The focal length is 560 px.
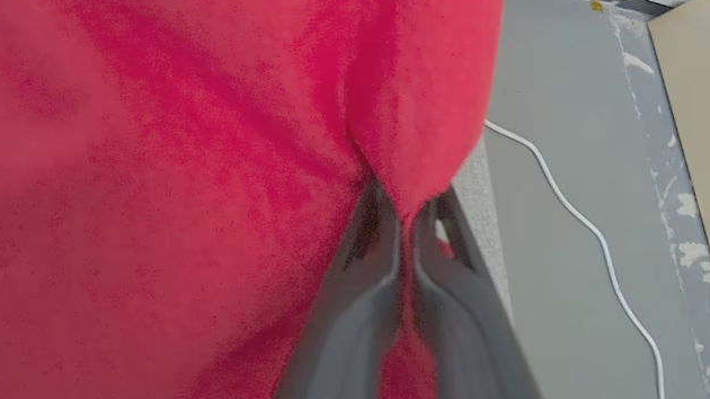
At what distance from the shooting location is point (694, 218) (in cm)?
84.6

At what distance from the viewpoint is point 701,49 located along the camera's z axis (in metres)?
0.824

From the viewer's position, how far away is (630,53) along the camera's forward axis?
2.882 ft

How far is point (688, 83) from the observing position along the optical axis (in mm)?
854

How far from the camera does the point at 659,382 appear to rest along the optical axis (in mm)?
724

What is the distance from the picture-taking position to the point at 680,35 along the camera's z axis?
2.805 feet

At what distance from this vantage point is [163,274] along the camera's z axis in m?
0.134

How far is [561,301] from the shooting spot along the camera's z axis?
67.9cm

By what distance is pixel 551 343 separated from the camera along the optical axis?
0.656 m
